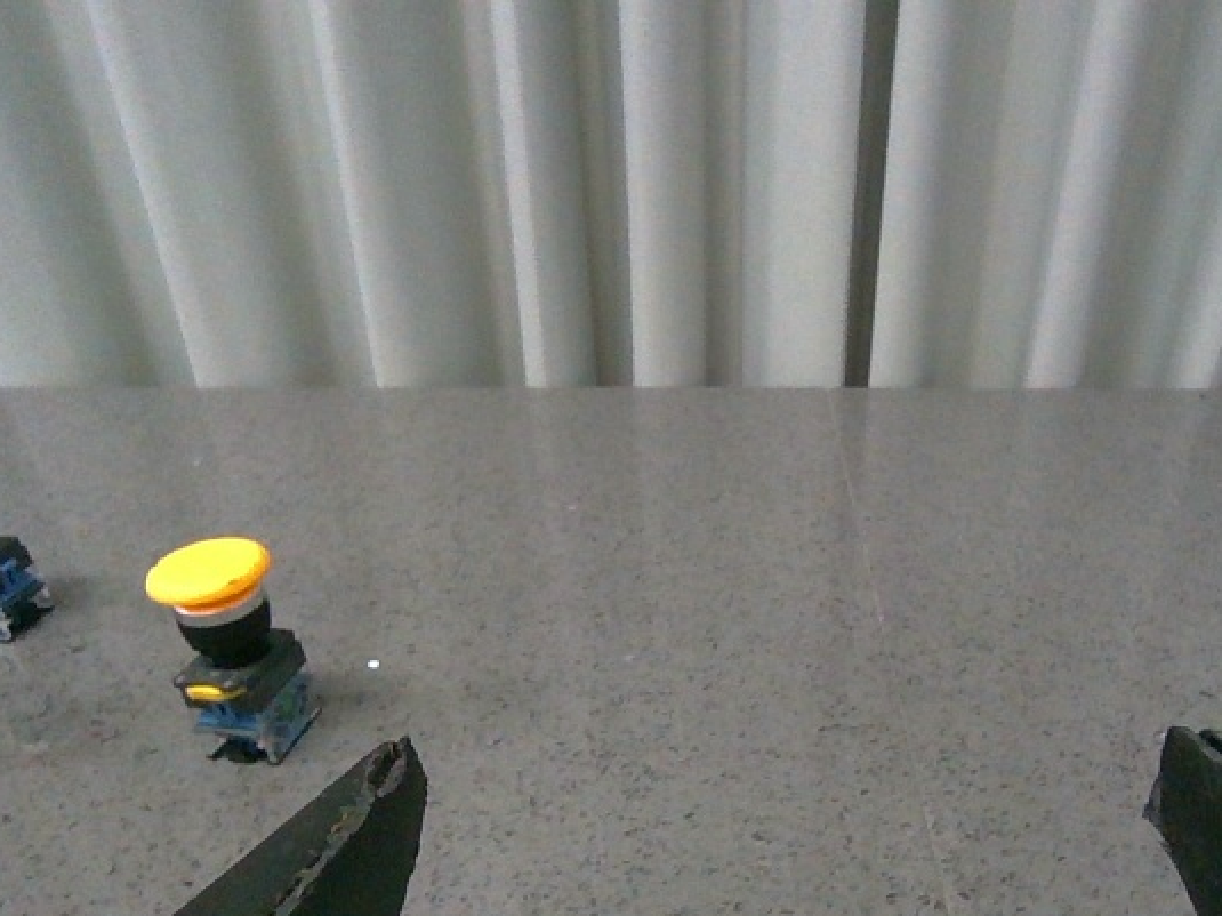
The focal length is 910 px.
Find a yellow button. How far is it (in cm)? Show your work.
Position in the image: (202, 576)
Edge pixels: (149, 574), (266, 574)
Apparent size = 266 - 149 = 117 px
Actual size ~ 3.8 cm
Distance from the camera = focal length * actual size / apparent size = 910 * 3.8 / 117 = 29.6 cm
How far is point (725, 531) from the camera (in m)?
0.49
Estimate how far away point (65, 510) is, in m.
0.52
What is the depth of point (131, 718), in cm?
35.7
